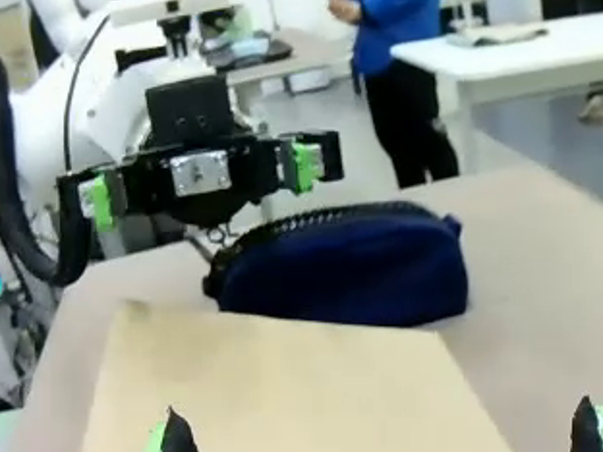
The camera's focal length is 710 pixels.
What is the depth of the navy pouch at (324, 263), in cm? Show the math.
Physical size ≈ 20.5 cm
Edge pixels: (211, 263), (464, 263)
Apparent size = 464 - 211 = 253 px
Depth = focal length * physical size / apparent size = 710 * 20.5 / 253 = 57.5 cm
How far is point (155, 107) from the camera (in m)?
0.417
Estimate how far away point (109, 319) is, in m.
0.686
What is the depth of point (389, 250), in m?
0.559
